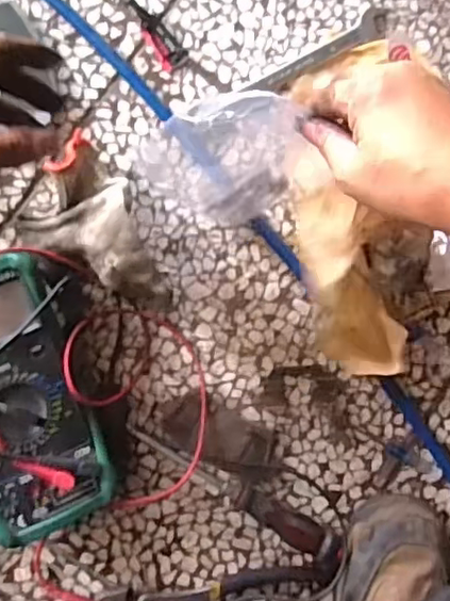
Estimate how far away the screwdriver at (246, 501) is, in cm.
53.5
